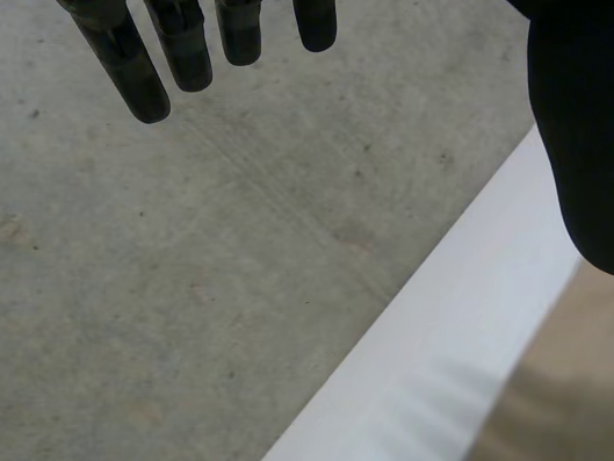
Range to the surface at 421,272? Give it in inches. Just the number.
24.1
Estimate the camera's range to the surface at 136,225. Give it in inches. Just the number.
22.4
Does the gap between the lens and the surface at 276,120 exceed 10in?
Yes.
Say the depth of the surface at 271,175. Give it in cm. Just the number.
60.7
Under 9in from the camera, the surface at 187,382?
No.
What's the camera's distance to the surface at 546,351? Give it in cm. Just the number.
29.8
